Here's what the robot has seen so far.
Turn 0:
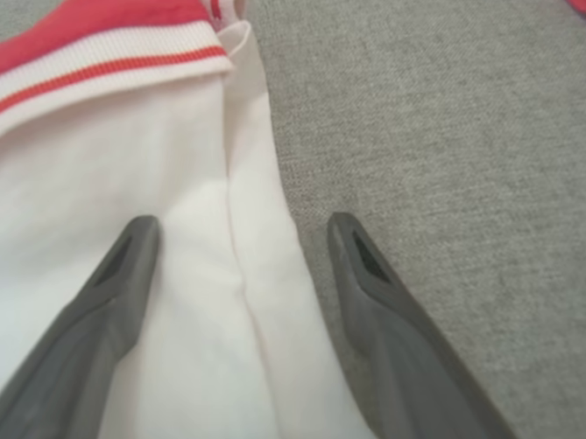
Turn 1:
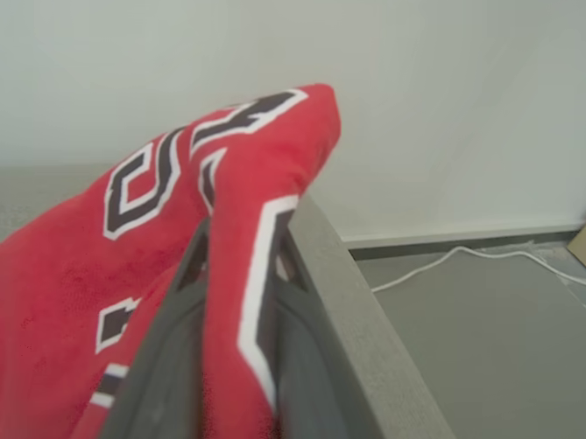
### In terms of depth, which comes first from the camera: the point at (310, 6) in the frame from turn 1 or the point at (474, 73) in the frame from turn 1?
the point at (310, 6) in the frame from turn 1

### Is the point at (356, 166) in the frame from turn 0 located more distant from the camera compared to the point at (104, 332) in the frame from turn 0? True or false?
true

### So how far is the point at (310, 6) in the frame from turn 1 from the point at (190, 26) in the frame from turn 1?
14.1 cm

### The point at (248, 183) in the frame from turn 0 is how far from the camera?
10.4 cm

